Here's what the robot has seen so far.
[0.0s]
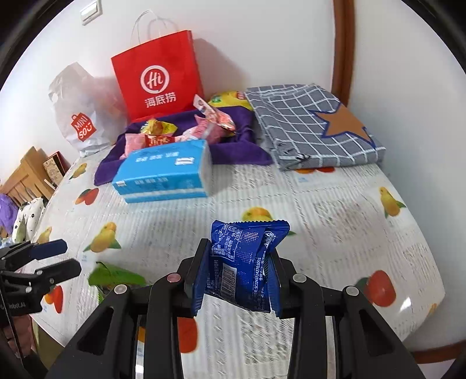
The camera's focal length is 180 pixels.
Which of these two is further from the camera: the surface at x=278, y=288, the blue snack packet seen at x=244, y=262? The blue snack packet seen at x=244, y=262
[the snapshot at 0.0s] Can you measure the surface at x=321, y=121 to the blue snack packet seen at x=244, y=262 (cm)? 40.5 centimetres
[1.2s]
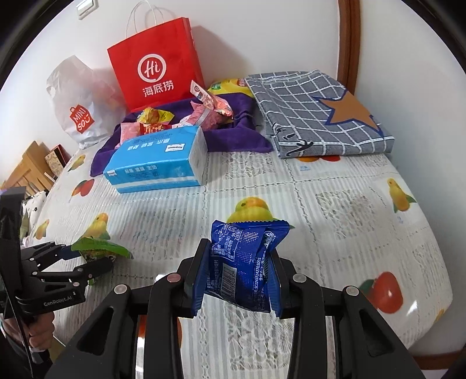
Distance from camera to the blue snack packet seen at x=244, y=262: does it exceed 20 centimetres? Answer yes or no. No
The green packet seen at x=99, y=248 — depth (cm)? 15.5 centimetres
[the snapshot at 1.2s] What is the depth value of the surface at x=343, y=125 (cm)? 28.7 centimetres
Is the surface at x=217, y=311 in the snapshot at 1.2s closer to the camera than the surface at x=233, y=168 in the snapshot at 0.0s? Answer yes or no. Yes
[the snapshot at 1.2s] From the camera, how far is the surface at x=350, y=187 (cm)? 22.0 centimetres
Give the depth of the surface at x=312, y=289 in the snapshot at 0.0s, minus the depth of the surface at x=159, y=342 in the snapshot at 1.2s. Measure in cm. 2.7 centimetres
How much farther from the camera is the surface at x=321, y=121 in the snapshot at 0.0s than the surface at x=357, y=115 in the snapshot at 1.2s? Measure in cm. 8.1 centimetres
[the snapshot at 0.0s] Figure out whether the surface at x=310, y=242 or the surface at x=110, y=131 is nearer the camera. The surface at x=310, y=242
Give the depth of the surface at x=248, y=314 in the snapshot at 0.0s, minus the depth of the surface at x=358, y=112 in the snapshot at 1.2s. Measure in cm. -13.3 centimetres
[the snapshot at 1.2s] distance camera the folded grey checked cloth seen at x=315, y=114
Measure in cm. 32.0 centimetres
